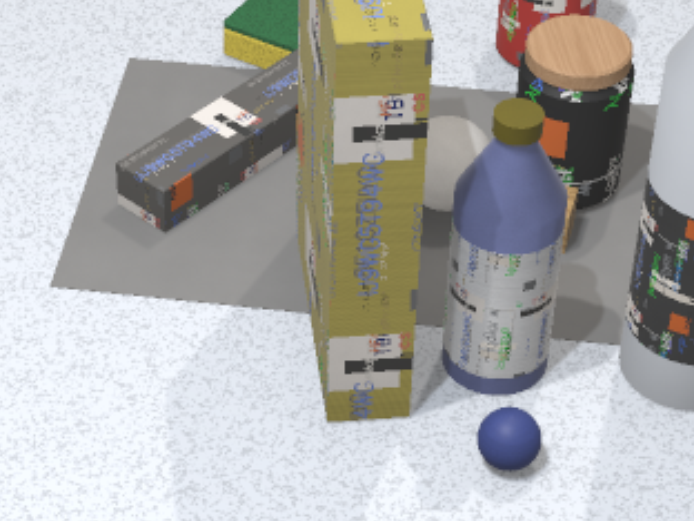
Q1. Depth reading at the jar at (x=581, y=99)? Round it.
A1. It's 5 ft away.

Q2. Depth of pixel (x=303, y=183) from the viewer? Round it.
A2. Roughly 4 ft from the viewpoint.

Q3. the depth at pixel (x=101, y=379)? Round it.
A3. Approximately 4 ft.

